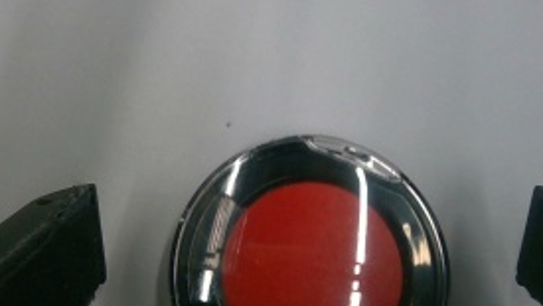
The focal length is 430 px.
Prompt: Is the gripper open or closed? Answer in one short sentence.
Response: The gripper is open.

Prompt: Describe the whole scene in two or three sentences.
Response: A round, glossy object with a red center and a shiny dark rim sits on a plain grey surface, partly cut off by the bottom of the photo. Black gripper fingers show at the left and right edges. Bright reflections streak across the object, and there is a tiny dark speck on the surface above it.

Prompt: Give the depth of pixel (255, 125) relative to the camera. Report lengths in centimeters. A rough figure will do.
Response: roughly 11 centimetres

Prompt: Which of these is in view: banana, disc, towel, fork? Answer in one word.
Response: Disc

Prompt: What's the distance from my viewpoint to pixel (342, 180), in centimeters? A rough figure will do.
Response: roughly 10 centimetres

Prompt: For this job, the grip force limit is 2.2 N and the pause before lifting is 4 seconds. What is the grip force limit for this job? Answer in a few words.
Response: 2.2 N

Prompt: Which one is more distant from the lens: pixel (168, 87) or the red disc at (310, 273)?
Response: pixel (168, 87)

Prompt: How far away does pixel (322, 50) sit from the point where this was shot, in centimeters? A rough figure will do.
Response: roughly 12 centimetres

